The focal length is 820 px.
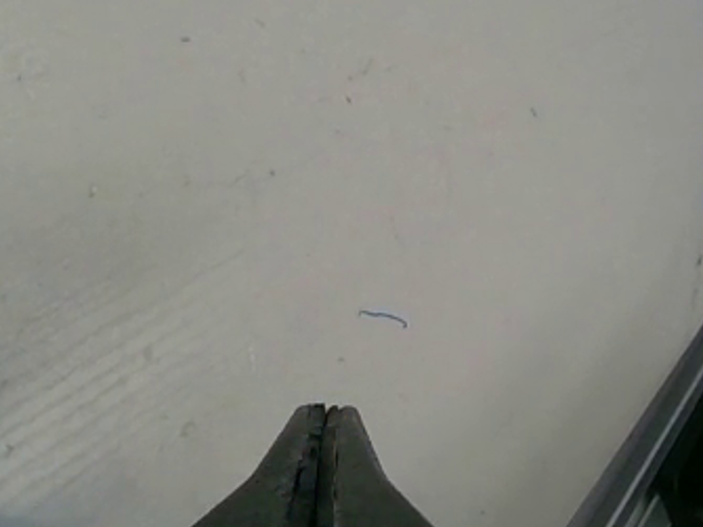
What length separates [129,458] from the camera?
0.22m

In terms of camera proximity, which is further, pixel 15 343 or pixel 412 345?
pixel 412 345

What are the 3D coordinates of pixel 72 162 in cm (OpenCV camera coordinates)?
(-7.5, -2.7, 22.1)

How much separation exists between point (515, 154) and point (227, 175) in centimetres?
15.1

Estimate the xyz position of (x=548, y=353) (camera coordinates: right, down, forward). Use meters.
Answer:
(0.087, 0.040, 0.358)

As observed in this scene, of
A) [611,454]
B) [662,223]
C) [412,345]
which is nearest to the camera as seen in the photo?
[412,345]

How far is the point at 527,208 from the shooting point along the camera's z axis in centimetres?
35.8

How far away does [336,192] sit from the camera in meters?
0.28

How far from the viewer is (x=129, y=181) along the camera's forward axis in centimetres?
23.1

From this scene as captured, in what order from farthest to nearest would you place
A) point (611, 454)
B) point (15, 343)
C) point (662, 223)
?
point (662, 223) → point (611, 454) → point (15, 343)

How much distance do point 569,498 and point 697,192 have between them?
21.6cm

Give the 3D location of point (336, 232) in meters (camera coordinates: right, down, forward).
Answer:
(-0.005, -0.011, 0.282)

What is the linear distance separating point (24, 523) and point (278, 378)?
0.09 m

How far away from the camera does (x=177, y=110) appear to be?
245mm

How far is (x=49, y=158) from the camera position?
0.22 m

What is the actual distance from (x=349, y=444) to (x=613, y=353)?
0.30 metres

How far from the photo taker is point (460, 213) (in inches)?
12.86

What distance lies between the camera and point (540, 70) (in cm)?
37.6

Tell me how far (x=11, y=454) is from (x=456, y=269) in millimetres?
178

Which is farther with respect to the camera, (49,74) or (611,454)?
(611,454)

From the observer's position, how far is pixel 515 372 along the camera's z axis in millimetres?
340

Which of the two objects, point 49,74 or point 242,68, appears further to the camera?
point 242,68

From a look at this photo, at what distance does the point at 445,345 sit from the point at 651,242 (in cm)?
17.7
